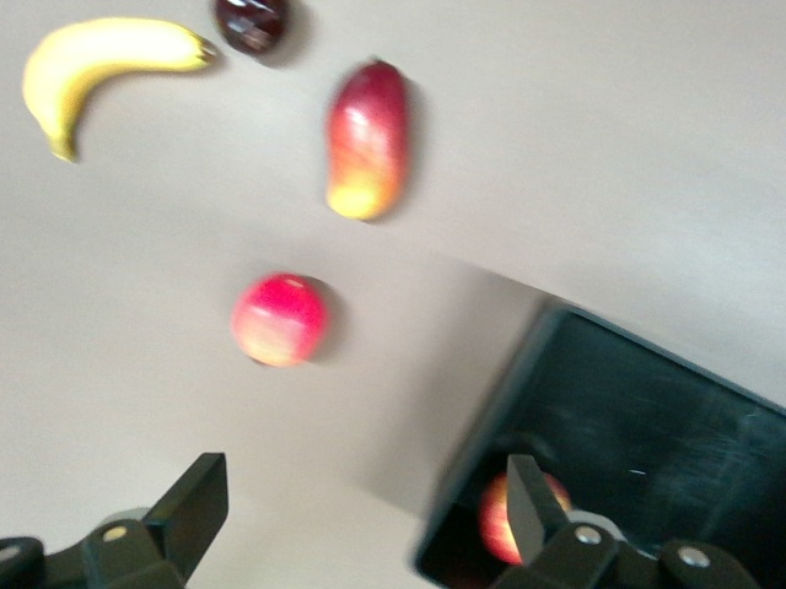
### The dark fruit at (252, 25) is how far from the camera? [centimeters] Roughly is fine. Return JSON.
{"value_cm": 37}

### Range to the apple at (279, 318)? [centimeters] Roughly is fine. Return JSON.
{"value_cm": 38}

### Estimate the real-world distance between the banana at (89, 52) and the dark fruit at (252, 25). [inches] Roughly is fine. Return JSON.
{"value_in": 6}

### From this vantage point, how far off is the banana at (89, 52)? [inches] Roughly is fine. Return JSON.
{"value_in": 16}

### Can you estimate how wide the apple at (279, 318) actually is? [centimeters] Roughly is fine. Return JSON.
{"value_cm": 8}

